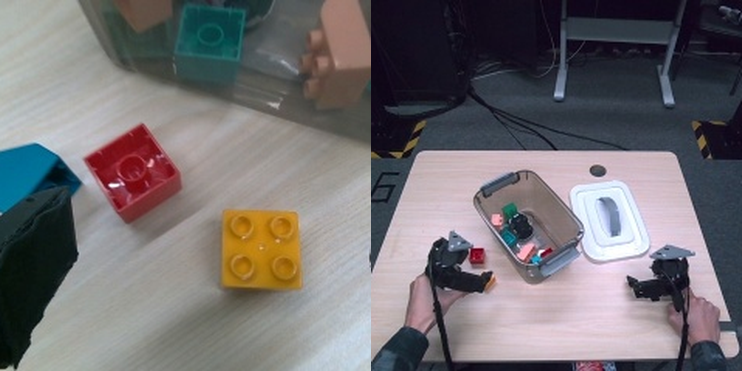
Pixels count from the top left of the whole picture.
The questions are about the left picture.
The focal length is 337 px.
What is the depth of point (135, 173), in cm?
15.7
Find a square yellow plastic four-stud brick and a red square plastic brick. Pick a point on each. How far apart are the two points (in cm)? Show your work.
Square yellow plastic four-stud brick: at (262, 249), depth ≈ 13.7 cm
Red square plastic brick: at (132, 170), depth ≈ 15.6 cm
Gap across the image ≈ 6.5 cm
Depth gap = 15.6 − 13.7 = 1.9 cm
Distance = √(gap across the image² + depth gap²) = √(6.5² + 1.9²) = 6.8 cm
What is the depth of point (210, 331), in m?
0.144
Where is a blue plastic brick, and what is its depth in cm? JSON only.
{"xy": [13, 175], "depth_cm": 13.9}
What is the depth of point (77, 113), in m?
0.185
